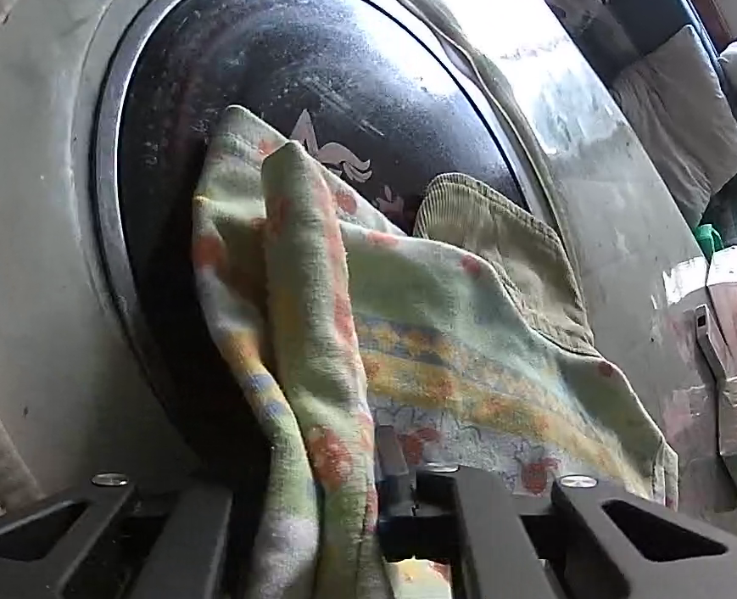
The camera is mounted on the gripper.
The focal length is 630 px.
- What is the Euclidean distance between pixel (x=69, y=466) and pixel (x=358, y=481) (millimetres)? Tell me briefly.
- About 62 millimetres.
- From where this photo was taken, how far away is pixel (x=358, y=481) (millimetres)? Answer in a sentence.
- I'd say 110 millimetres.
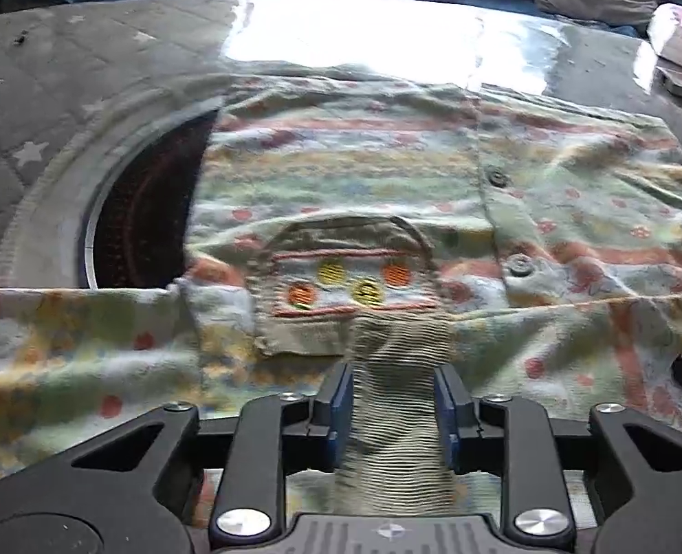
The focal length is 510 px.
- What is the Euclidean distance between pixel (x=199, y=115) and pixel (x=569, y=220) (millimetres)? Tell me briefly.
- About 231 millimetres.
- From where this photo was taken, how far away is pixel (x=240, y=38) (millimetres)? Answer in a sentence.
- I'd say 382 millimetres.
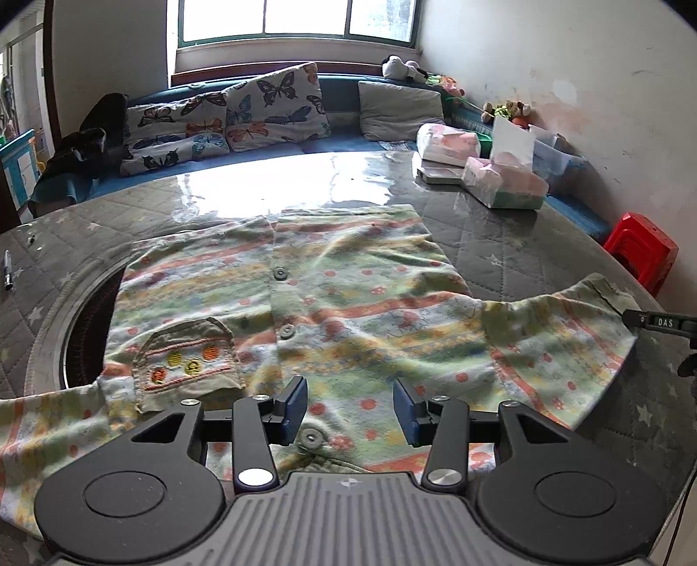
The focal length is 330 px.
- What is the Euclidean distance between pixel (x=453, y=43) and pixel (x=347, y=133) (millimetres)? Tell me briefly.
- About 1336 millimetres.
- From where this photo was taken, how far away is pixel (x=370, y=184) (millimetres)? Answer in a sentence.
- I'd say 459 millimetres.
